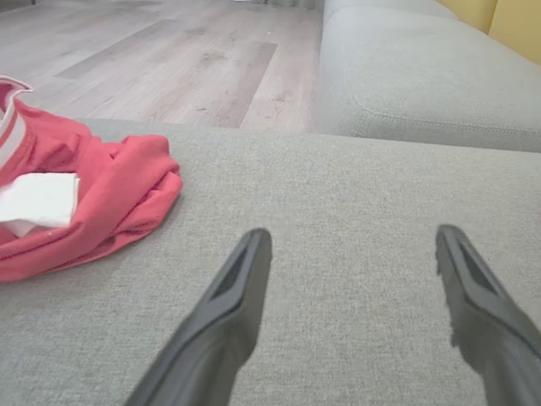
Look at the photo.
The front-to-back separation from the spot at pixel <211, 368> back to the spot at pixel <444, 20> is 1231 mm.
The front-to-back separation from the spot at pixel <401, 383> back to the spot at pixel <291, 96> is 1489 mm.
The front-to-back separation from the spot at pixel <301, 360> back to the spot at pixel <471, 10> is 1447 mm.
